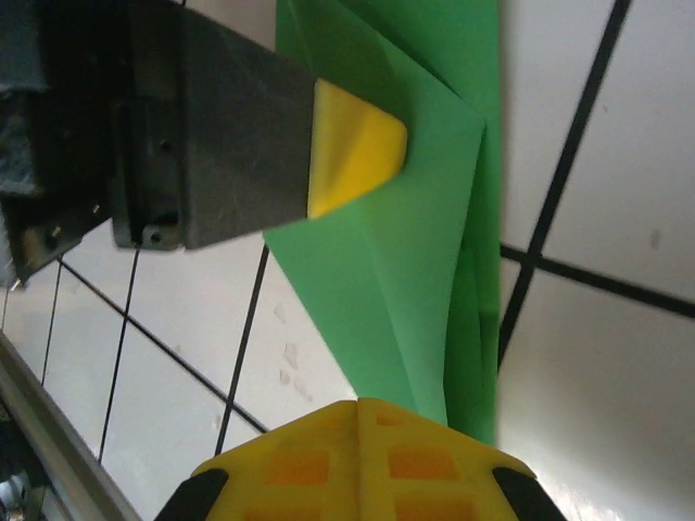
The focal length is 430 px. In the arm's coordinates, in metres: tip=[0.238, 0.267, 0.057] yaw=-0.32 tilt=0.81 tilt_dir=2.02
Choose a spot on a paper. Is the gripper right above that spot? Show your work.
Paper: pixel (402, 303)
Spot straight below the gripper: (444, 387)
Error right in the picture ≈ -0.013 m
Error up in the picture ≈ 0.025 m
Picture right, in the arm's axes = (cos(yaw), sin(yaw)) = (cos(-0.32), sin(-0.32)) = (0.949, -0.315)
Picture up, in the arm's axes = (-sin(yaw), cos(yaw)) = (0.315, 0.949)
Move = error right * picture right + error up * picture up = -0.013 * (0.949, -0.315) + 0.025 * (0.315, 0.949) = (-0.004, 0.028) m
New position = tip + move = (0.238, 0.267) + (-0.004, 0.028) = (0.234, 0.295) m
Distance to move = sqrt((-0.004)^2 + 0.028^2) = 0.028 m
Lined up (within 0.02 m)? 0.028 >= 0.02, so no
